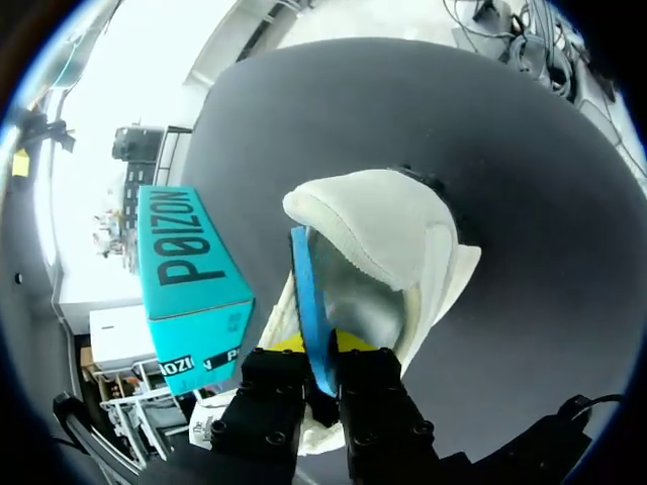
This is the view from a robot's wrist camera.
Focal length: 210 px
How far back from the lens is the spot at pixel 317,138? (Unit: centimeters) 20.9 centimeters
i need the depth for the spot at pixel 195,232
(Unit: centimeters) 33.7 centimeters
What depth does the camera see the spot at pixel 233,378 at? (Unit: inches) 15.1 inches
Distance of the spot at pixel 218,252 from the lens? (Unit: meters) 0.328 meters
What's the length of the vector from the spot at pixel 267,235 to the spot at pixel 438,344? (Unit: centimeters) 22.6 centimeters
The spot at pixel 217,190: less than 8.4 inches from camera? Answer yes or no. No
